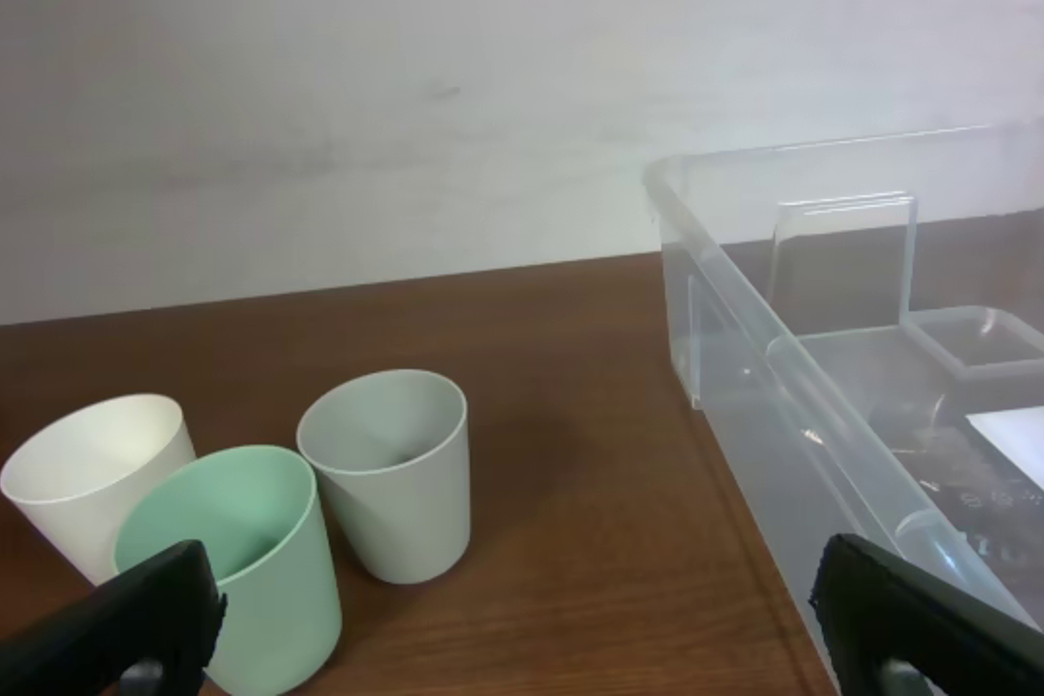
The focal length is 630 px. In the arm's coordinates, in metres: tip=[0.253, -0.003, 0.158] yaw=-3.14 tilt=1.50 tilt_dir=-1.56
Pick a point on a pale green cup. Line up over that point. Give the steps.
Pale green cup: pixel (236, 501)
Where the gripper would land: below the picture
Gap right in the picture ≈ -0.142 m
Gap up in the picture ≈ 0.143 m
Picture right, in the arm's axes = (cos(yaw), sin(yaw)) = (cos(-3.14), sin(-3.14)) = (-1.000, -0.002)
Picture up, in the arm's axes = (-sin(yaw), cos(yaw)) = (0.002, -1.000)
Move = gap right × picture right + gap up × picture up = -0.142 × (-1.000, -0.002) + 0.143 × (0.002, -1.000) = (0.142, -0.143) m
New position = tip + move = (0.253, -0.003) + (0.142, -0.143) = (0.395, -0.146) m
Distance to move = √(0.142² + (-0.143)²) = 0.202 m
Already lined up (within 0.02 m)? 0.202 ≥ 0.02, so no
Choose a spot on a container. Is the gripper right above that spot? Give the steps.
Container: pixel (901, 269)
Where the gripper would land: below the picture
Gap right in the picture ≈ 0.252 m
Gap up in the picture ≈ 0.342 m
Picture right, in the arm's axes = (cos(yaw), sin(yaw)) = (cos(-3.14), sin(-3.14)) = (-1.000, -0.002)
Picture up, in the arm's axes = (-sin(yaw), cos(yaw)) = (0.002, -1.000)
Move = gap right × picture right + gap up × picture up = 0.252 × (-1.000, -0.002) + 0.342 × (0.002, -1.000) = (-0.251, -0.343) m
New position = tip + move = (0.253, -0.003) + (-0.251, -0.343) = (0.002, -0.346) m
Distance to move = √((-0.251)² + (-0.343)²) = 0.425 m
Lined up (within 0.02 m)? 0.425 ≥ 0.02, so no
